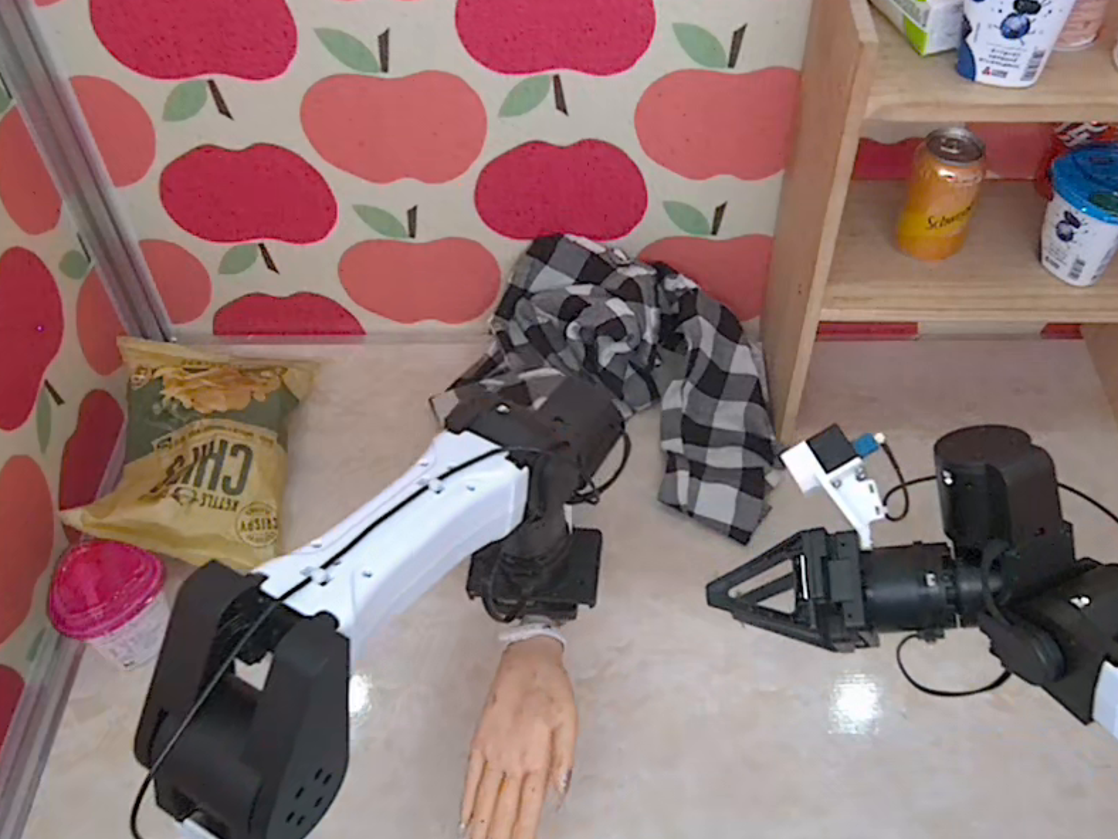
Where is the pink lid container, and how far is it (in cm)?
(95, 585), 90.7 cm
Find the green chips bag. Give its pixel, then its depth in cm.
(203, 472), 101.6 cm
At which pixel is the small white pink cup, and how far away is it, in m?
(1084, 33), 0.840 m
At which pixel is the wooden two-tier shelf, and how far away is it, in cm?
(905, 190), 96.6 cm
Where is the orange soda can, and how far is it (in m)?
(944, 183), 0.931 m
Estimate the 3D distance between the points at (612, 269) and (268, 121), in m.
0.39
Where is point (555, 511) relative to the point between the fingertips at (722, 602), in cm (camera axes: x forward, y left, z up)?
-3.4, 11.6, 6.6
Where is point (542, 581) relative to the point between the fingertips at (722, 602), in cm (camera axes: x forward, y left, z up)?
6.0, 12.9, 0.7
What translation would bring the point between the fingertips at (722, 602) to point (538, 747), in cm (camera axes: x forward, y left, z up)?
6.6, 13.2, -12.1
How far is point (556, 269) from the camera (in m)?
1.17
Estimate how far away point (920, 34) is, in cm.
83.1
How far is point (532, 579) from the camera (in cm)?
77.9
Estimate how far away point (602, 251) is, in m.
1.16
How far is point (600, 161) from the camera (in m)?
1.09
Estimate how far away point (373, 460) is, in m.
1.13
